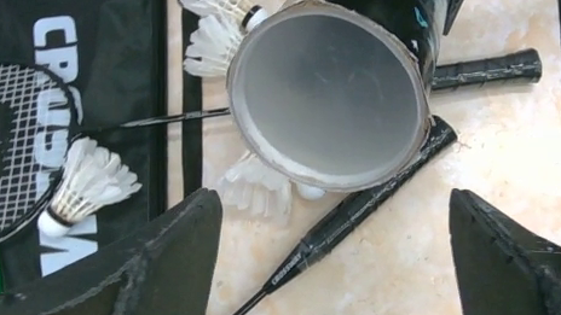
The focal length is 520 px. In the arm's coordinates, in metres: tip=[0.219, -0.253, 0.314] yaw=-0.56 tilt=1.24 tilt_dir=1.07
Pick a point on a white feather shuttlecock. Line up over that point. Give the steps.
White feather shuttlecock: pixel (217, 38)
Spot straight below the gripper: (389, 291)
Gap right in the image ≈ -0.143 m
Gap up in the image ≈ 0.215 m
Image right, in the arm's axes = (cos(yaw), sin(yaw)) = (cos(-0.56), sin(-0.56)) = (0.847, -0.531)
Image up, in the arm's axes = (-sin(yaw), cos(yaw)) = (0.531, 0.847)
Move = gap right * image right + gap up * image up = -0.143 * (0.847, -0.531) + 0.215 * (0.531, 0.847) = (-0.007, 0.258) m
Goal = tip + move = (0.219, -0.253) + (-0.007, 0.258) = (0.212, 0.005) m
Length of the move = sqrt((-0.007)^2 + 0.258^2) = 0.258 m
Lined up to begin with (within 0.02 m)? 0.258 >= 0.02, so no
